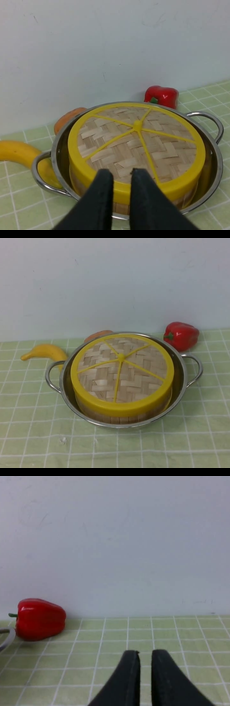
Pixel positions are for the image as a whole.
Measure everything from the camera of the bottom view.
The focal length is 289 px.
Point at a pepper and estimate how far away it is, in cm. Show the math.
Position in the image: (39, 623)
Opposite edges: (32, 598), (45, 638)
Size in the image = √((45 − 32)² + (638 − 598)²) = 42 px
True size ≈ 7.7 cm
Distance = focal length × true size ÷ size in the image = 289 × 7.7 ÷ 42 = 53.0 cm
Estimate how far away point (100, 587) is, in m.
0.577
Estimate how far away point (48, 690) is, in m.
0.413
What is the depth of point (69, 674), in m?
0.443
